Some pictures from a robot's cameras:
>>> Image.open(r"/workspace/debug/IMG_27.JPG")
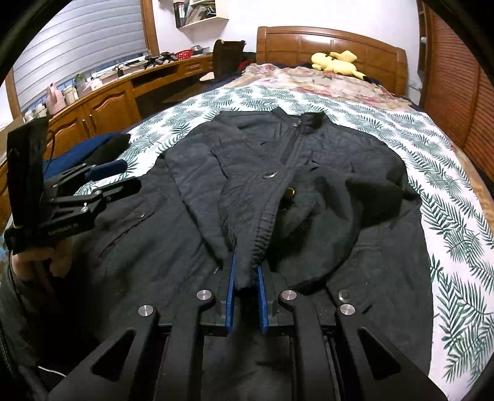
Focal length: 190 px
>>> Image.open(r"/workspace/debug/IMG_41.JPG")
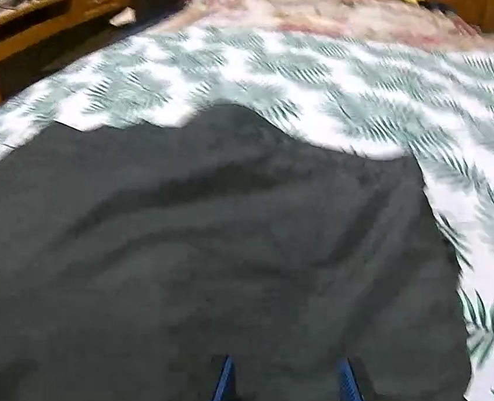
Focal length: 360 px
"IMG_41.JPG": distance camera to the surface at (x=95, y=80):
77 cm.
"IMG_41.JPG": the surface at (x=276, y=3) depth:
133 cm.
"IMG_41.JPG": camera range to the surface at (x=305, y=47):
86 cm.
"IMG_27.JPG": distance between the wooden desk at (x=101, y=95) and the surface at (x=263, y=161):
112 cm.
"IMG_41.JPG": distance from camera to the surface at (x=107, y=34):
149 cm.
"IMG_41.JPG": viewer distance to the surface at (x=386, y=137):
48 cm.
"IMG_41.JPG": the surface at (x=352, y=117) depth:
53 cm.
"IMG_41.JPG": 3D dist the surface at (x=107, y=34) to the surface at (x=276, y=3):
78 cm.
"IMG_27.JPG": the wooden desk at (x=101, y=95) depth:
72 cm.
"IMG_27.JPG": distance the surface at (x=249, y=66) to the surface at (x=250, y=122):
123 cm.
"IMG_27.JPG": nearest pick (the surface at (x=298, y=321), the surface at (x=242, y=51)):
The surface at (x=298, y=321).
